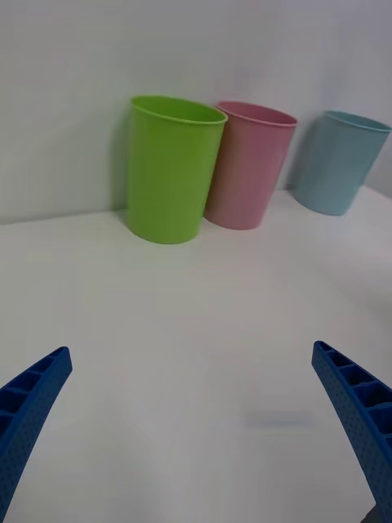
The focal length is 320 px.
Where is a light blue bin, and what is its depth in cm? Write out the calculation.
Position in the image: (342, 153)
Opposite edges: (313, 209), (359, 116)
Span in the image = √((359 − 313)² + (209 − 116)²) = 104 px
Actual span ≈ 26.7 cm
Depth = focal length × actual span ÷ span in the image = 320 × 26.7 ÷ 104 = 82.2 cm
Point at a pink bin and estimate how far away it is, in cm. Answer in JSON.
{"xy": [252, 151], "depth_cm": 58.7}
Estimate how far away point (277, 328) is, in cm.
45.7
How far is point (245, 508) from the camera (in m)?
0.27
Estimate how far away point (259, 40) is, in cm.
61.5
